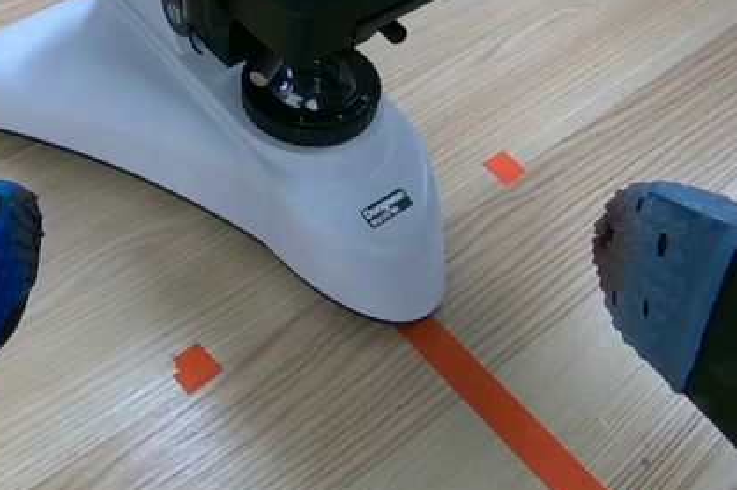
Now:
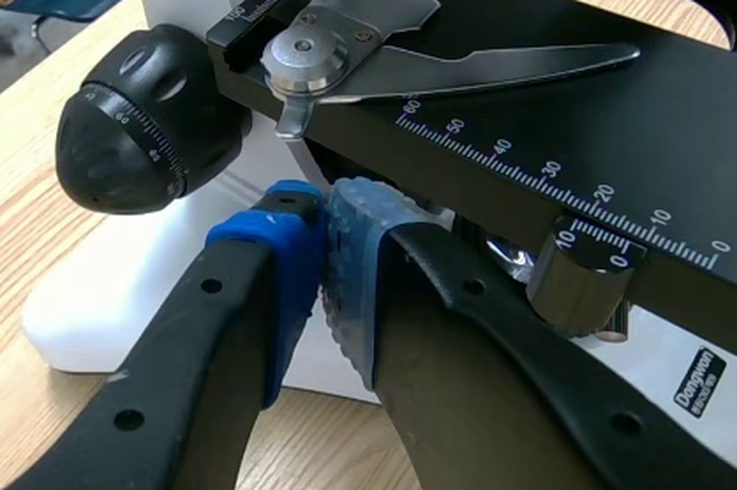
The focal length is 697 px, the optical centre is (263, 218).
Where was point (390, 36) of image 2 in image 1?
out of view
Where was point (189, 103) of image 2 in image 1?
out of view
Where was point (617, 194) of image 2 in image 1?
out of view
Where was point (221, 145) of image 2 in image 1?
out of view
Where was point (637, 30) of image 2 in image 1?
out of view
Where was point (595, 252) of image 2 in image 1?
out of view
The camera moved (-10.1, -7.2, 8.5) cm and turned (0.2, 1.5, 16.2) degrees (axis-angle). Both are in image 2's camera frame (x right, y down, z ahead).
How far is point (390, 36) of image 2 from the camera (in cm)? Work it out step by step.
Same point in image 1: out of view, so can't triangulate
Estimated depth ≈ 15.2 cm
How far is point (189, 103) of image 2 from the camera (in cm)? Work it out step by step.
Same point in image 1: out of view, so can't triangulate
Estimated depth ≈ 21.3 cm
